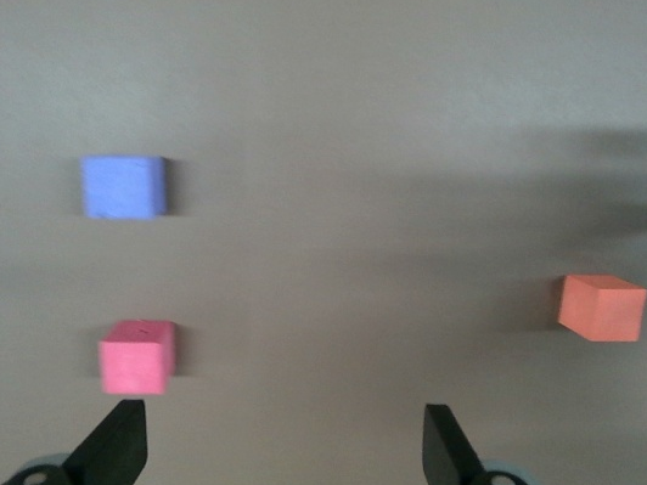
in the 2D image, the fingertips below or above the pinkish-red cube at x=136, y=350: below
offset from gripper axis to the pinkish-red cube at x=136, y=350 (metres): 0.174 left; 0.068 down
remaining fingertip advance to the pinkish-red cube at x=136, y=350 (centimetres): 31.6
